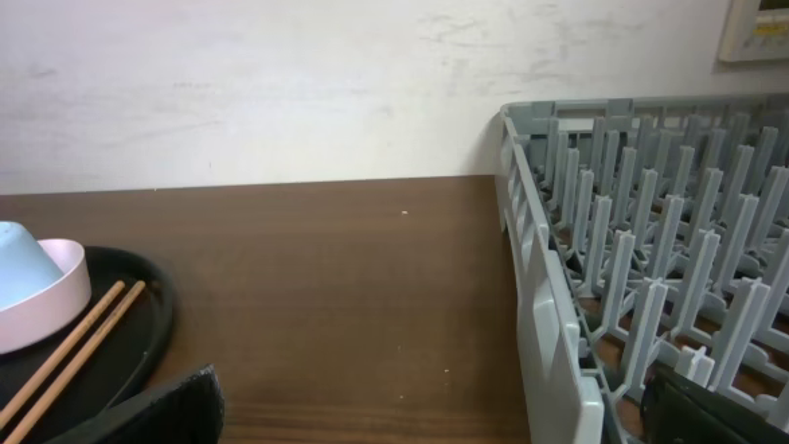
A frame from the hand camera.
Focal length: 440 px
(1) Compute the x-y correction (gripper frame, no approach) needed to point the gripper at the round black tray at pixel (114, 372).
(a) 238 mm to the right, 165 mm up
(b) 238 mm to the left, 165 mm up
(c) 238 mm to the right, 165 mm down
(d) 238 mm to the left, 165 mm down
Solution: d
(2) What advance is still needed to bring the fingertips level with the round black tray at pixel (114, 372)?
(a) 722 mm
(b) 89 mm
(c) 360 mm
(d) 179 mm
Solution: d
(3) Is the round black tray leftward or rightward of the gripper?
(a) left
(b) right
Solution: a
